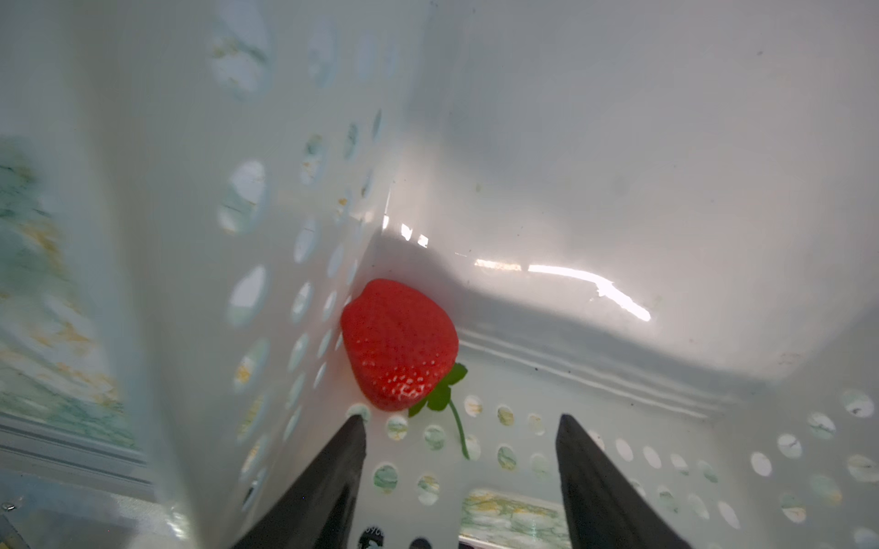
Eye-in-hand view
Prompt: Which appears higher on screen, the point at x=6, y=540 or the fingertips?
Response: The fingertips.

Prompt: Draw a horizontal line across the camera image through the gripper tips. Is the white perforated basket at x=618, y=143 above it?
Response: Yes.

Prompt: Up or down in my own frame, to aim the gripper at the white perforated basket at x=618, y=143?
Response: Up.

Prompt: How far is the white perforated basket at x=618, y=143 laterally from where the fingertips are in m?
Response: 0.05 meters to the right.

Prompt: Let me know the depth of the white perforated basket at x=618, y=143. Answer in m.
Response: 0.10 meters.

